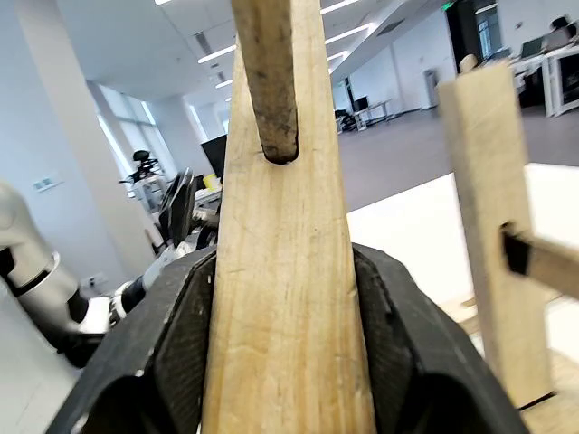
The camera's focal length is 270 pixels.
- less depth (the spot at pixel <24, 252> vs the spot at pixel <431, 306>): The spot at pixel <431, 306>.
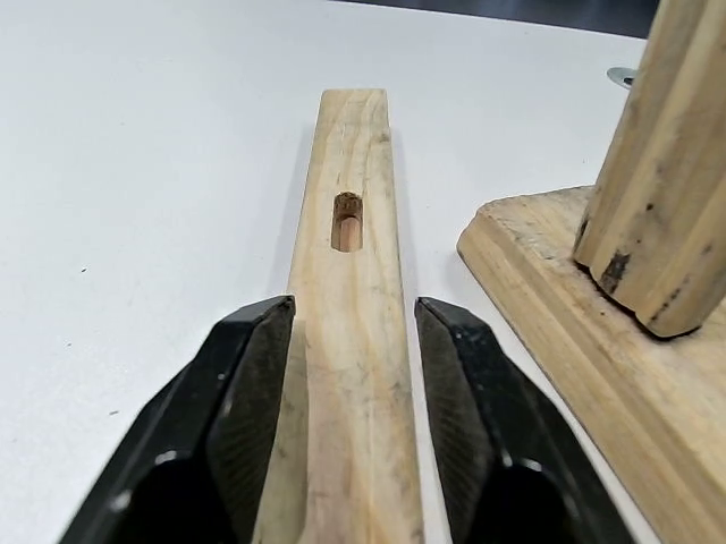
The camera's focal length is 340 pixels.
- less depth (the spot at pixel <390, 152> vs the spot at pixel <376, 320>): The spot at pixel <376, 320>.
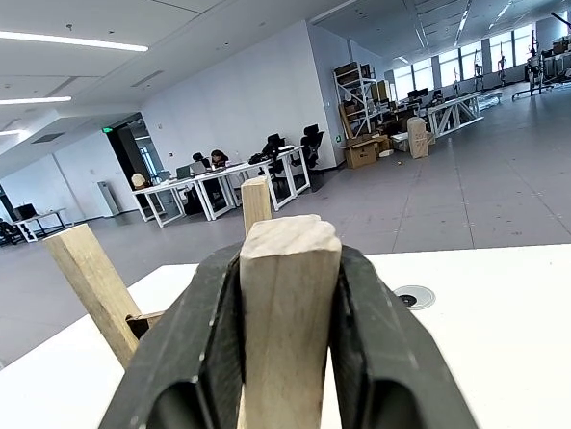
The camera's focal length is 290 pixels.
- less depth (the spot at pixel <341, 286> vs the spot at pixel <448, 330>): The spot at pixel <341, 286>.
